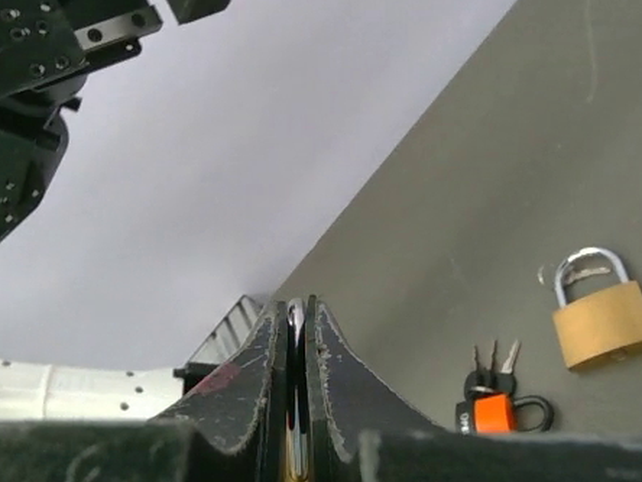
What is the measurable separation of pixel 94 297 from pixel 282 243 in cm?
26.7

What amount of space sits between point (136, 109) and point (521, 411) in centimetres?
53.9

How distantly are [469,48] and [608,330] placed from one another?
1.744ft

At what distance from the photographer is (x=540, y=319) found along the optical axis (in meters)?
0.468

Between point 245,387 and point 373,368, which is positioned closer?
point 245,387

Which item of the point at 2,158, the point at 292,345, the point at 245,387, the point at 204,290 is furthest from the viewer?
the point at 204,290

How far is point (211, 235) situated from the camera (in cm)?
78.1

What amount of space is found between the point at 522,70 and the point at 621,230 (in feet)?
0.927

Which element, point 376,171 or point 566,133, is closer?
point 566,133

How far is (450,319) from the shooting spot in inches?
21.12

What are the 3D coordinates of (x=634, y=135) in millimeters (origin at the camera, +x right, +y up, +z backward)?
(278, 94, -501)

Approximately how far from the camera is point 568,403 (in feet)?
1.355

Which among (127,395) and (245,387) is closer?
(245,387)

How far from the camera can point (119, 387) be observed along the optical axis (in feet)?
1.555

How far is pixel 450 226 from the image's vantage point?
609mm

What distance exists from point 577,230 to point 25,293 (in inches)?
25.45

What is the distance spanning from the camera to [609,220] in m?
0.471

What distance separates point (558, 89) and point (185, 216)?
1.571ft

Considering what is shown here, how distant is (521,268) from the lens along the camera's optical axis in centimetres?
51.0

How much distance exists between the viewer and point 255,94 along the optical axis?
0.730 meters

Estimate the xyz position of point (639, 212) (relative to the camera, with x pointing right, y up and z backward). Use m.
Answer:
(0.257, 0.023, -0.456)

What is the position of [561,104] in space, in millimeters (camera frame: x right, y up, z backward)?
(250, 141, -587)

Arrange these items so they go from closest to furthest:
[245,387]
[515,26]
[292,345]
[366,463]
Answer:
[366,463] < [245,387] < [292,345] < [515,26]
